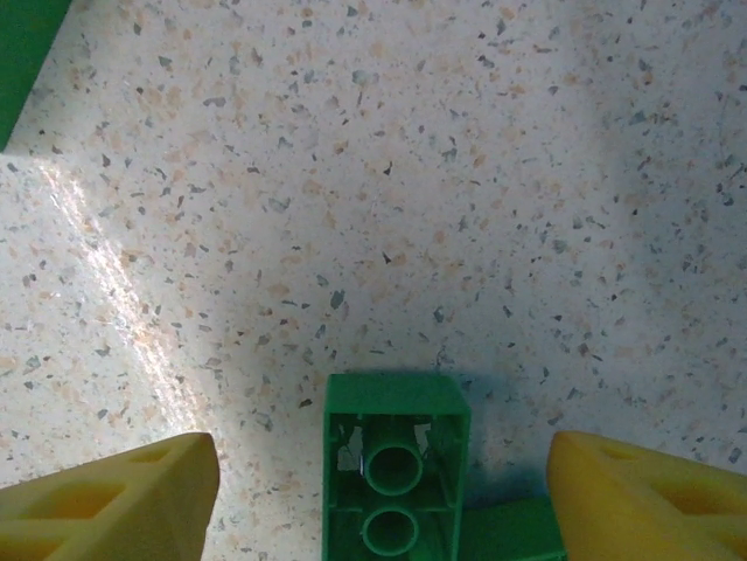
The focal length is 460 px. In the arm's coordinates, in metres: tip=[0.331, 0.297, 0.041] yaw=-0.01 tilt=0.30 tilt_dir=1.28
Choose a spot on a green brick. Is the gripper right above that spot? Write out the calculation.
Green brick: pixel (397, 409)
Where the gripper would land: (378, 435)
Error right in the image ~ 0.004 m
Error up in the image ~ 0.008 m
Image right, in the arm's axes = (cos(yaw), sin(yaw)) = (cos(-0.01), sin(-0.01)) = (1.000, -0.010)
Image up, in the arm's axes = (-sin(yaw), cos(yaw)) = (0.010, 1.000)
Move = error right * image right + error up * image up = 0.004 * (1.000, -0.010) + 0.008 * (0.010, 1.000) = (0.004, 0.008) m
Goal = tip + move = (0.331, 0.297) + (0.004, 0.008) = (0.335, 0.305) m
Distance to move = sqrt(0.004**2 + 0.008**2) = 0.009 m
Lined up (within 0.02 m)? 0.009 < 0.02, so yes
